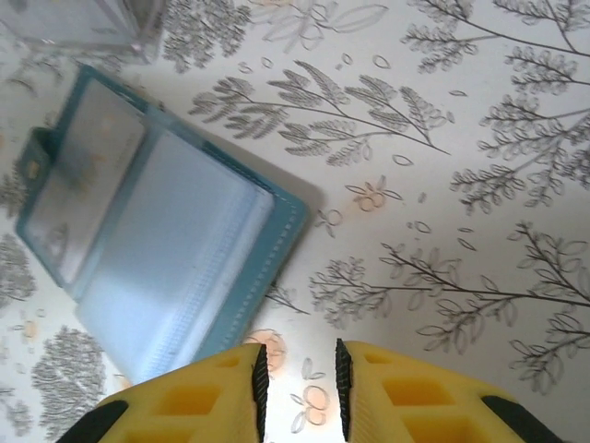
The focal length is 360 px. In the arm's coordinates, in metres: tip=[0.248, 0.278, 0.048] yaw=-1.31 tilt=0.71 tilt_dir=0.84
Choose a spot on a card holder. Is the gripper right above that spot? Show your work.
Card holder: at (169, 242)
Spot straight below the gripper: (344, 336)
Gap right in the image ~ -0.068 m
Gap up in the image ~ 0.036 m
Image right, in the arm's axes = (cos(yaw), sin(yaw)) = (cos(-1.31), sin(-1.31)) = (0.258, -0.966)
Image up, in the arm's axes = (-sin(yaw), cos(yaw)) = (0.966, 0.258)
Move = gap right * image right + gap up * image up = -0.068 * (0.258, -0.966) + 0.036 * (0.966, 0.258) = (0.017, 0.075) m
Goal = tip + move = (0.248, 0.278) + (0.017, 0.075) = (0.265, 0.353) m
Distance to move = sqrt(0.017**2 + 0.075**2) = 0.077 m
Lined up (within 0.02 m)? 0.077 >= 0.02, so no
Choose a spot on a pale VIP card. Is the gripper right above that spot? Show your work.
Pale VIP card: at (107, 129)
Spot straight below the gripper: (344, 336)
Gap right in the image ~ -0.112 m
Gap up in the image ~ 0.092 m
Image right, in the arm's axes = (cos(yaw), sin(yaw)) = (cos(-1.31), sin(-1.31)) = (0.258, -0.966)
Image up, in the arm's axes = (-sin(yaw), cos(yaw)) = (0.966, 0.258)
Move = gap right * image right + gap up * image up = -0.112 * (0.258, -0.966) + 0.092 * (0.966, 0.258) = (0.060, 0.132) m
Goal = tip + move = (0.248, 0.278) + (0.060, 0.132) = (0.308, 0.410) m
Distance to move = sqrt(0.060**2 + 0.132**2) = 0.145 m
Lined up (within 0.02 m)? 0.145 >= 0.02, so no
